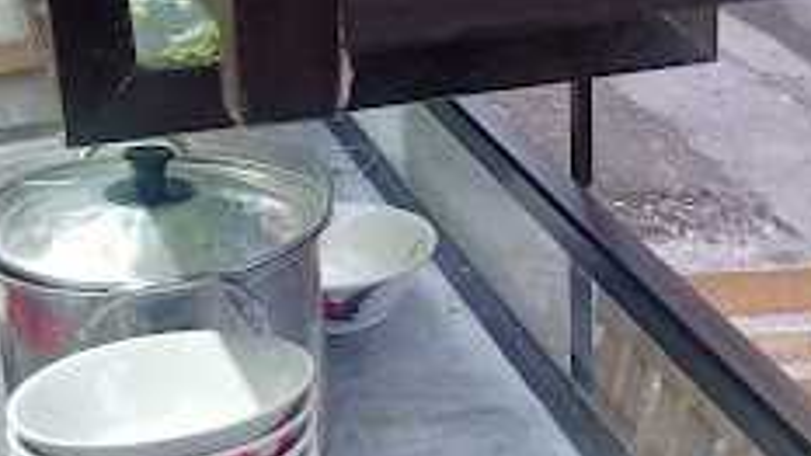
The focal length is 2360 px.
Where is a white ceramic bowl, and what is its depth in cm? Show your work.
Pixel: (161, 398)
Endpoints: (12, 422), (315, 374)
Size in pixels = √((315 − 12)² + (422 − 374)²) = 307 px
Actual size ≈ 16.6 cm
Depth = focal length × actual size / size in pixels = 2360 × 16.6 / 307 = 127.6 cm
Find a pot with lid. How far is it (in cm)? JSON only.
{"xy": [154, 252], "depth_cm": 135.2}
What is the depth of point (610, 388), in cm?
153.3
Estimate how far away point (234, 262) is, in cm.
134.8
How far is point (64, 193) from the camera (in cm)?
141.4
